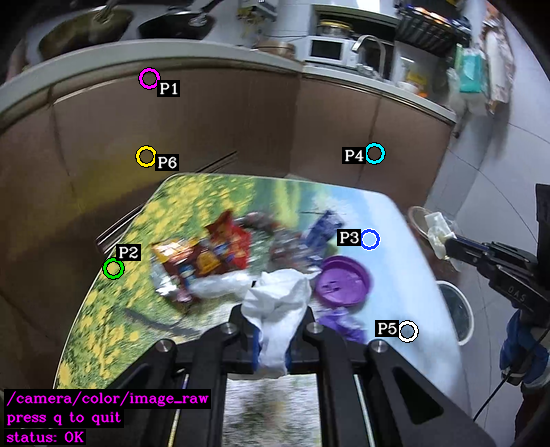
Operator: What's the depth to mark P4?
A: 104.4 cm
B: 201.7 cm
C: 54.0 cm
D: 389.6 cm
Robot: A
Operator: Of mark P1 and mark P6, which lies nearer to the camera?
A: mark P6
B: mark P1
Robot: B
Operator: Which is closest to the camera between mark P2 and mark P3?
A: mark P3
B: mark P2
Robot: B
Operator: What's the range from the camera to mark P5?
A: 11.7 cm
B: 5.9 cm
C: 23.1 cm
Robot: C
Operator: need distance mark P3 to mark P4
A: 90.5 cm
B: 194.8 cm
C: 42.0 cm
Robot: A
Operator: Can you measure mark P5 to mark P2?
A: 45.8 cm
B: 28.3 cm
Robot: A
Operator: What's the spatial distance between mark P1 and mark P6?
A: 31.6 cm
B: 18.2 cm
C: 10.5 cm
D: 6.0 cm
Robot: B
